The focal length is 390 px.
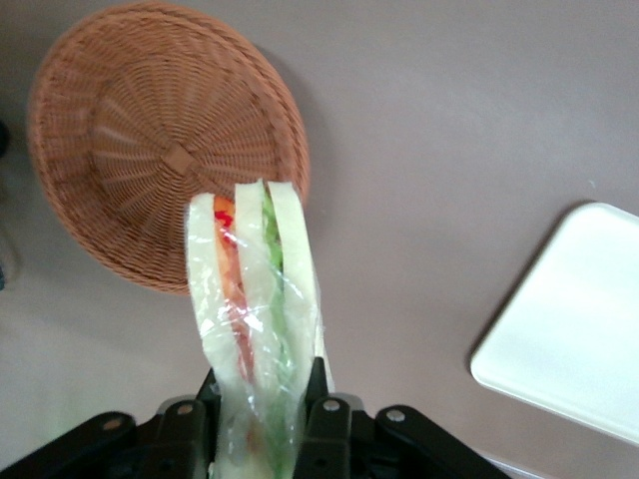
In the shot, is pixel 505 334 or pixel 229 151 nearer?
pixel 229 151

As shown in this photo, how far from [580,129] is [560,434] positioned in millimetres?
414

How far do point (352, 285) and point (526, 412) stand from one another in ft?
1.001

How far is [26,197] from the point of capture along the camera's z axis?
18.92 inches

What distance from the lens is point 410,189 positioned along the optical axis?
1.428 ft

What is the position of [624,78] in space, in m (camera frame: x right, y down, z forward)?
(0.297, -0.164, 0.380)

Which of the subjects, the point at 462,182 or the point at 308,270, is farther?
the point at 462,182

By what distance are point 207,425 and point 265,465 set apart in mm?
26

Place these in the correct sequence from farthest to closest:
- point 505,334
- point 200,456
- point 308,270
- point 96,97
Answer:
1. point 505,334
2. point 96,97
3. point 308,270
4. point 200,456

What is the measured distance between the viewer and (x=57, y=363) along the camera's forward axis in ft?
1.871

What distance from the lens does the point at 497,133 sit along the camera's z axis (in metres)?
0.407

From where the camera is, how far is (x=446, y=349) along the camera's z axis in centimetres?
50.5

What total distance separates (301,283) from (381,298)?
0.365m

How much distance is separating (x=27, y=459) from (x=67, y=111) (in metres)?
0.422

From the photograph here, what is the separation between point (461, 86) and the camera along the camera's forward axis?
1.294 feet

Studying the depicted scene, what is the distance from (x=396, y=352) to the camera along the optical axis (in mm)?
513

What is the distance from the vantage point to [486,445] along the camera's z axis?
556 mm

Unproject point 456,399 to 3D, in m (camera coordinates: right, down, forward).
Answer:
(0.185, 0.214, 0.531)

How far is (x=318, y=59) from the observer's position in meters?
0.396

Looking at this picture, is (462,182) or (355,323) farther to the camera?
(355,323)

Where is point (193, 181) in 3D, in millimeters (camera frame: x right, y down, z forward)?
(-146, -72, 438)

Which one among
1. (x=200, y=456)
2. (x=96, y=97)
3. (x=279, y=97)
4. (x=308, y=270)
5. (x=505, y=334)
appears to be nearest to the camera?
(x=200, y=456)

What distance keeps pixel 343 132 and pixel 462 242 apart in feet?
0.616
